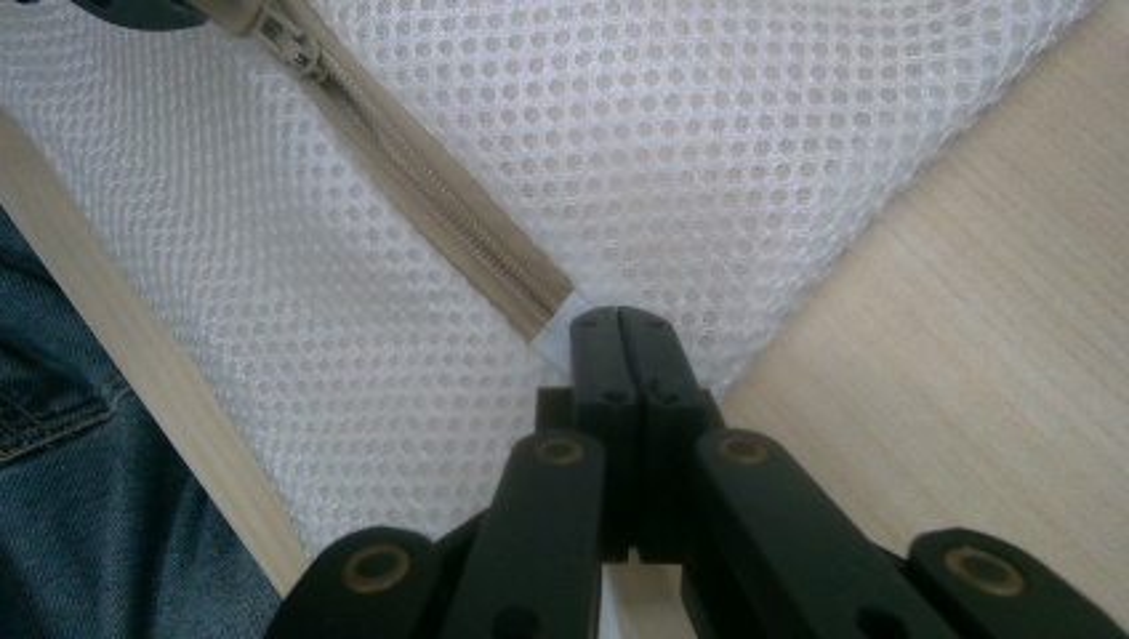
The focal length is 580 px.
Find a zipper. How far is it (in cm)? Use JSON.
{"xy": [440, 201], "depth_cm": 11.4}
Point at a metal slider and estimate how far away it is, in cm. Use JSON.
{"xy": [294, 46], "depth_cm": 11.7}
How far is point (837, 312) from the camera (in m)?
0.11
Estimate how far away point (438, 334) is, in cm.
11.5
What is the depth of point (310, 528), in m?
0.12
